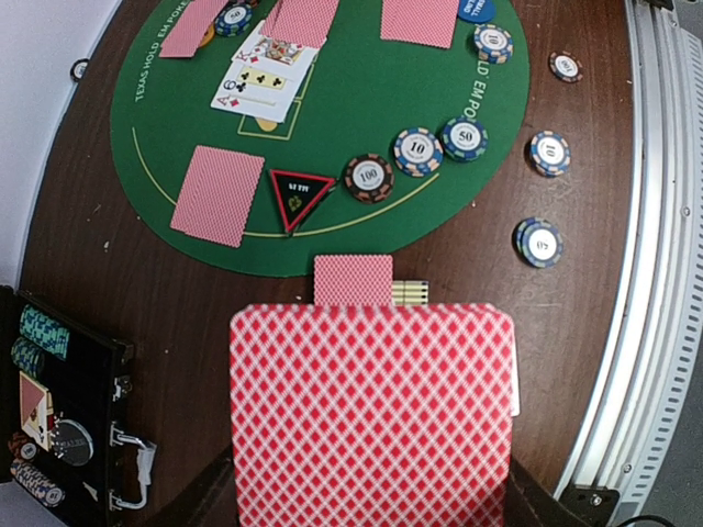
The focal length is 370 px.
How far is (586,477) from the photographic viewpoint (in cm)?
28.4

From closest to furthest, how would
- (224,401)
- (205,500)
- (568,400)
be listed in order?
(205,500)
(568,400)
(224,401)

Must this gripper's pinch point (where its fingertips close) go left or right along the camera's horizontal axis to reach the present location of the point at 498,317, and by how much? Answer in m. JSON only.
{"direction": "right", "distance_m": 0.028}

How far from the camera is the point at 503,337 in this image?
0.074 m

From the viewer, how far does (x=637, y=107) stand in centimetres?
29.6

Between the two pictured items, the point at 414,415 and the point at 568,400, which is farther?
the point at 568,400

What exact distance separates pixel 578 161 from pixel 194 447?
47.4 centimetres

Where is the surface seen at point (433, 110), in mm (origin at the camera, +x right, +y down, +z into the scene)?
(67, -152, 315)

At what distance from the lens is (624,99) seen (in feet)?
0.978

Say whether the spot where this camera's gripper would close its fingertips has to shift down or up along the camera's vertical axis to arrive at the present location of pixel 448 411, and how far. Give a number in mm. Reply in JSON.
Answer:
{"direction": "up", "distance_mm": 24}

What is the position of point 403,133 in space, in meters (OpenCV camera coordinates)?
(0.037, -0.124, 0.307)

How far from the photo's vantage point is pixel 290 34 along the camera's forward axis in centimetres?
33.4

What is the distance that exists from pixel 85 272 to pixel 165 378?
163 mm

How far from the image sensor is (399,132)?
1.040 ft

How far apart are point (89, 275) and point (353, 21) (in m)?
0.406

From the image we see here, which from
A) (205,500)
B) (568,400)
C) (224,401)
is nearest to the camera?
(205,500)

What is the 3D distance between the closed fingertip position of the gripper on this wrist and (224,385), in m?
0.271

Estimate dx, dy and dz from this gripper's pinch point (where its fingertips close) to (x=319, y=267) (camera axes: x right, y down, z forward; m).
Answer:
(-0.035, -0.059, 0.207)

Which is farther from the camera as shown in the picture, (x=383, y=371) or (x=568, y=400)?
(x=568, y=400)

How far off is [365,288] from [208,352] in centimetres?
16.6

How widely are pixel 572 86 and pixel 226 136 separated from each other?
0.358 m

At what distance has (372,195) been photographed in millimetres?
307

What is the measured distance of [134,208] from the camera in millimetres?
341

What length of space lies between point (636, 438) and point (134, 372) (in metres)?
0.529

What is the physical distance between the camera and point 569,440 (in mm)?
290

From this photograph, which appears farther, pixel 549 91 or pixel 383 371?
pixel 549 91

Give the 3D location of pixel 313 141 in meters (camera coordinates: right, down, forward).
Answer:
(-0.044, -0.123, 0.324)
